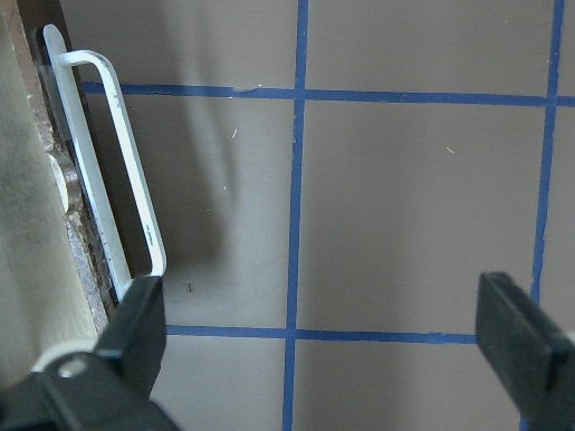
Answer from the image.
* **left/right shift for the handle seen at (64, 59):** 158 millimeters to the left.
* **forward gap from the fingertips along the gripper's axis to the handle seen at (64, 59):** 194 millimeters.
